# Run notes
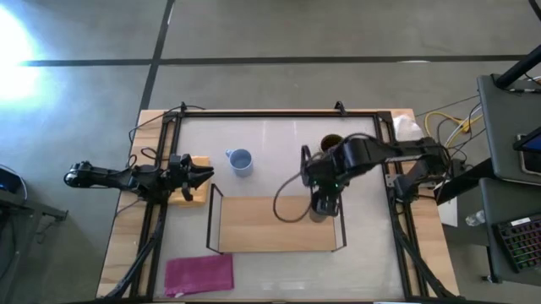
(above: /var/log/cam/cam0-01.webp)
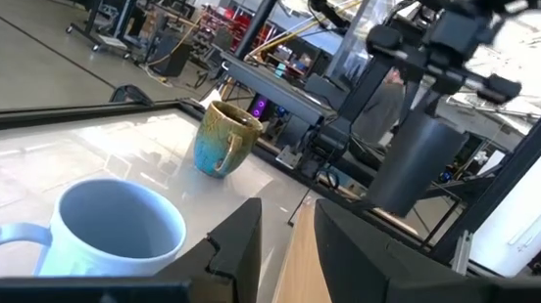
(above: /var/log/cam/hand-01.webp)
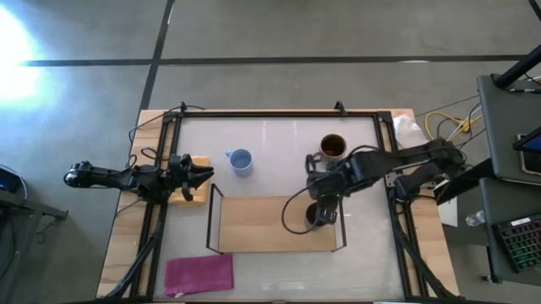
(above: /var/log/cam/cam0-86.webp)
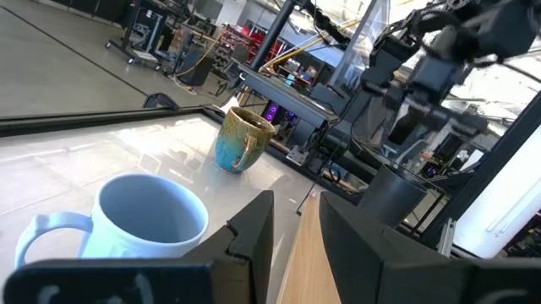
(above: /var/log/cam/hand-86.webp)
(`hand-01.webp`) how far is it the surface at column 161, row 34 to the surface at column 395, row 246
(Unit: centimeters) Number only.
380.0
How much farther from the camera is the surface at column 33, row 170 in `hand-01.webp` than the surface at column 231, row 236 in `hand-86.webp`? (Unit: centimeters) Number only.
22.3
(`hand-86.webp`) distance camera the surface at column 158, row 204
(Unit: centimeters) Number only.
21.2
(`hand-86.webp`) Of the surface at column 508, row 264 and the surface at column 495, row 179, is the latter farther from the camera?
Yes.
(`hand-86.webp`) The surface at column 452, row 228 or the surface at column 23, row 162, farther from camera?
surface at column 452, row 228
